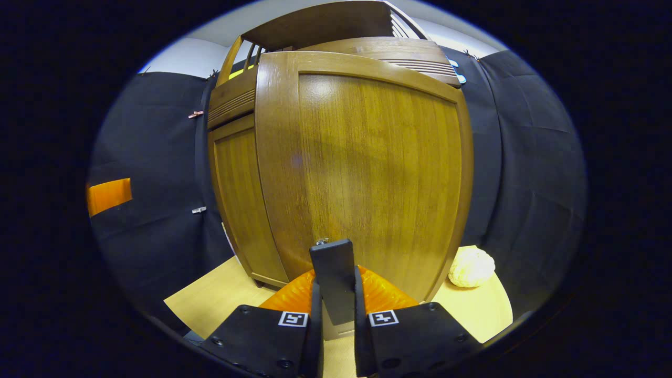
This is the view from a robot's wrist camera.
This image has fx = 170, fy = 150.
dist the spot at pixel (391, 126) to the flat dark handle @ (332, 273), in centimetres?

14.5 centimetres

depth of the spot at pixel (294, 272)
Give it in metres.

0.132 metres

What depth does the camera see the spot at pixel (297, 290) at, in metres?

0.096 metres

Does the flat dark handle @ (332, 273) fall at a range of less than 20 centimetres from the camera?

yep

